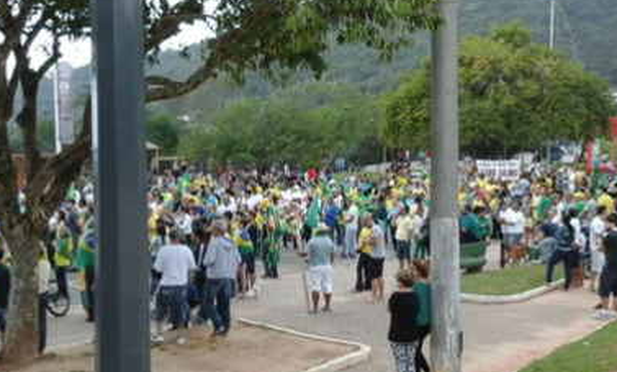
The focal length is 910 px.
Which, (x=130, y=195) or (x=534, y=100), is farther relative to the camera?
(x=534, y=100)

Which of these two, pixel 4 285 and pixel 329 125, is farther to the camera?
pixel 329 125

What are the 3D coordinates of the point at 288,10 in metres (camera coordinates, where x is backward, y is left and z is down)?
(-10.35, 0.22, -1.98)

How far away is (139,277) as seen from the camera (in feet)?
12.2

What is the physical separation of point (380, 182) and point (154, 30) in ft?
101

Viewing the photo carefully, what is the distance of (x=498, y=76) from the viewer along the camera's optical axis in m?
48.9

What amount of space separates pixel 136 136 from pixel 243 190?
3073cm

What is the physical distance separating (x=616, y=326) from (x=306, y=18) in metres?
7.06

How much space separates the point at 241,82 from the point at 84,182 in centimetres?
2614

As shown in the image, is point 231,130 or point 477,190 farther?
point 231,130

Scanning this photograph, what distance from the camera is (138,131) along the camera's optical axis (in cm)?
373

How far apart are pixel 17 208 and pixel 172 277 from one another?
236 centimetres

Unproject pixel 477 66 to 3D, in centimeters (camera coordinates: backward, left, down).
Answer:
(-4837, -888, -629)

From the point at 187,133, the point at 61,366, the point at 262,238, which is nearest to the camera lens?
the point at 61,366

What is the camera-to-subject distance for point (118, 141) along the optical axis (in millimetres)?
3682

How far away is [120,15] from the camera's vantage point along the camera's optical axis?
3733mm

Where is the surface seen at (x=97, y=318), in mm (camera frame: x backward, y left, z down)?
(-3689, 865, 543)

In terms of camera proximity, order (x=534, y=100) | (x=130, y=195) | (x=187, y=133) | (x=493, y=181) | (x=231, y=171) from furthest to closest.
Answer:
(x=187, y=133) → (x=231, y=171) → (x=534, y=100) → (x=493, y=181) → (x=130, y=195)

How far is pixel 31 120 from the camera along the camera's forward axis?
38.5ft

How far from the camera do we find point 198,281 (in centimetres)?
1468

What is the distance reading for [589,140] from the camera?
168ft

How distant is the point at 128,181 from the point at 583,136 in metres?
49.6

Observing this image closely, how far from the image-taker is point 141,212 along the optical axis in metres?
3.76
